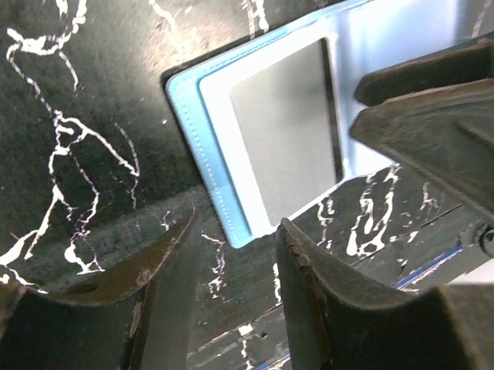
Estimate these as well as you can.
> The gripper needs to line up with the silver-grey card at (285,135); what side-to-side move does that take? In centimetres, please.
2.4 cm right.
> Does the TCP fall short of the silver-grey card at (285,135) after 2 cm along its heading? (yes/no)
Yes.
